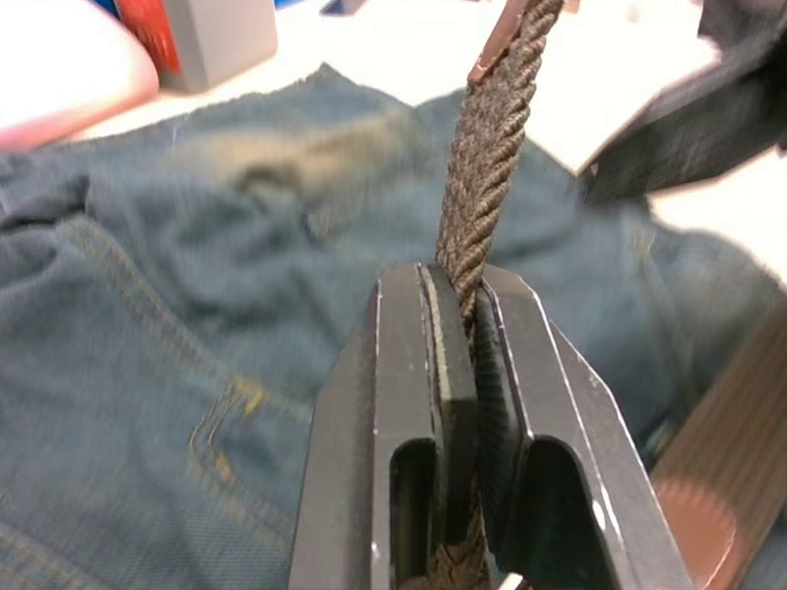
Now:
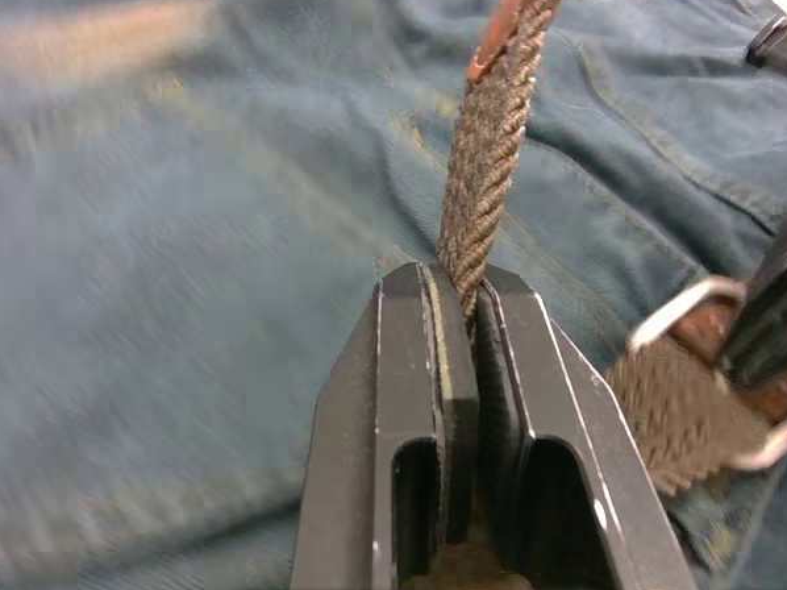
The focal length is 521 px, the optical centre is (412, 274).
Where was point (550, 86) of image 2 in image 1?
hidden
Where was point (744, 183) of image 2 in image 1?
hidden
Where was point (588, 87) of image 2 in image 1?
hidden
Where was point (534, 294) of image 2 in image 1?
on the gripper
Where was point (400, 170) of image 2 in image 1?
[204, 518]
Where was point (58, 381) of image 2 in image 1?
out of view
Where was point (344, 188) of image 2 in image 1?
[131, 576]
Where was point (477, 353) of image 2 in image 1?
on the gripper
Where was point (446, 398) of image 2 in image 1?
on the gripper
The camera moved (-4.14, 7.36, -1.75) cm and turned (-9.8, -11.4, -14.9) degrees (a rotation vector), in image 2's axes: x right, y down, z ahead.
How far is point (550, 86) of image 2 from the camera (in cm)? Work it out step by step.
Match in image 1: hidden, so can't triangulate
Depth ≈ 24.8 cm
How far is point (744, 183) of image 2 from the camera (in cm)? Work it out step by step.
Match in image 1: hidden, so can't triangulate
Depth ≈ 20.8 cm
